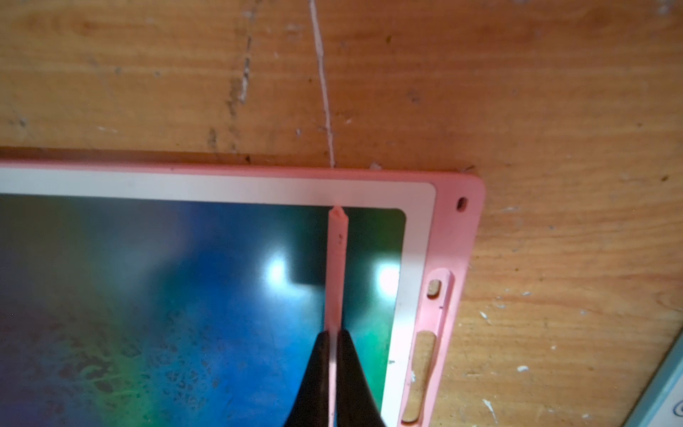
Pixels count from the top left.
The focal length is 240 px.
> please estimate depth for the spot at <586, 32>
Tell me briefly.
Approximately 2.6 inches.
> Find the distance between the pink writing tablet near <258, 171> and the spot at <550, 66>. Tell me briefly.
Around 3.6 inches.
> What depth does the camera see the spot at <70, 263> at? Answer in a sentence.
The camera is 3.7 inches from the spot at <70, 263>.
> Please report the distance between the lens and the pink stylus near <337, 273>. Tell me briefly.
About 3.6 inches.
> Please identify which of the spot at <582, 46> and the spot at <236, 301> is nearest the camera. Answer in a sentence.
The closer one is the spot at <582, 46>.
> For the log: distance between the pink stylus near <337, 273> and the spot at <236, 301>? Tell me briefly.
Looks like 1.7 inches.
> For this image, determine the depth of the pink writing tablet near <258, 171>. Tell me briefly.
Somewhere near 3.1 inches.
